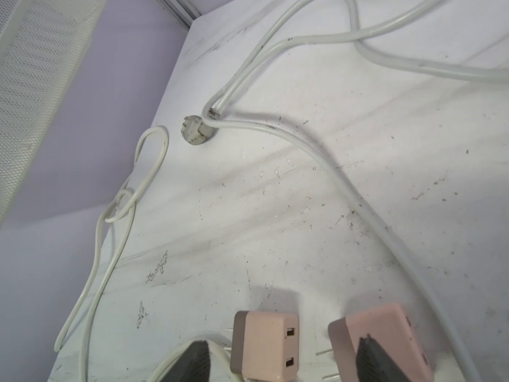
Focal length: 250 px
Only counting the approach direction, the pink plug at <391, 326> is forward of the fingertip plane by 3.3cm.
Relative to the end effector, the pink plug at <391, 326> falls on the right.
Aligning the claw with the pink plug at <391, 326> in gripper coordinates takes 6.2cm right and 2.8cm down.
